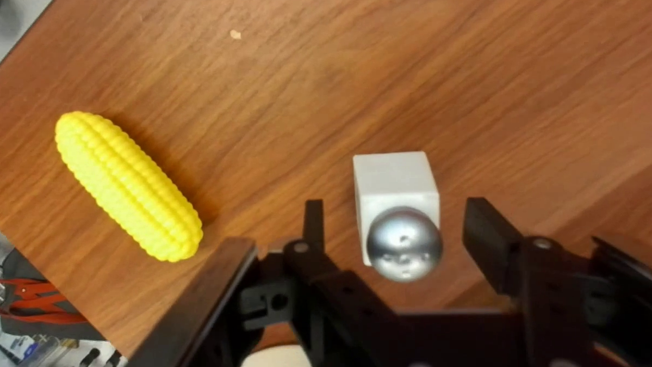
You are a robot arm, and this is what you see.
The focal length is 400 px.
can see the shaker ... True
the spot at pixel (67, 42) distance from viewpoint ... 20.4 cm
